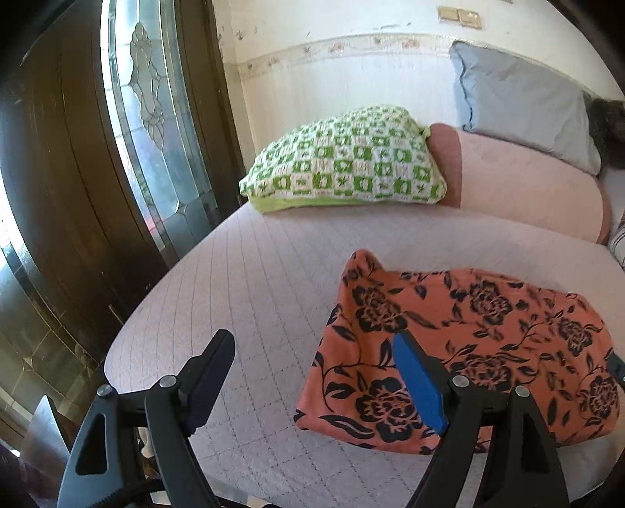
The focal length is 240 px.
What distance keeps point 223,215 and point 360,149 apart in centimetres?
75.5

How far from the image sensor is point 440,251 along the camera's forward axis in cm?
41.4

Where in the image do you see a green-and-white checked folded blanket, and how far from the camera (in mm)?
(344,164), 518 mm

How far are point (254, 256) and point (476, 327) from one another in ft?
1.329

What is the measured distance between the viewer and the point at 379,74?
2.214ft

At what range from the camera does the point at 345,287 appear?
0.277 meters

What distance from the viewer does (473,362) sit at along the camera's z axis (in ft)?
0.640

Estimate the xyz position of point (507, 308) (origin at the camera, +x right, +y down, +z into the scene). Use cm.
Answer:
(27.1, 5.6, 24.6)

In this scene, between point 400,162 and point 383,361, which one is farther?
point 400,162

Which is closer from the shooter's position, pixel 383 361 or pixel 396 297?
pixel 383 361

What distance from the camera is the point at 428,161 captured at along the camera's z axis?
0.491 meters

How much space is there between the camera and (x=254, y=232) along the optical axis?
0.549 m

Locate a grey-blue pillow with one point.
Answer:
(520, 102)

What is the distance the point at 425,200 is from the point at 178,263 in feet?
1.997

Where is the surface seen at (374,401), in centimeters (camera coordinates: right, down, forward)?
(5.6, 11.9, 18.5)

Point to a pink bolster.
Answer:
[527,184]

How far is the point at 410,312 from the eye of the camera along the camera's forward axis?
273 mm

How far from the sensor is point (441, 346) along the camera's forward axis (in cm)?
22.5

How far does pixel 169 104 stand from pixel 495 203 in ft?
3.824

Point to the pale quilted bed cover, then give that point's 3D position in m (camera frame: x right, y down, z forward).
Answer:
[254, 274], at (-0.102, 0.012, 0.424)

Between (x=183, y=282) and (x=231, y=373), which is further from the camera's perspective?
(x=183, y=282)
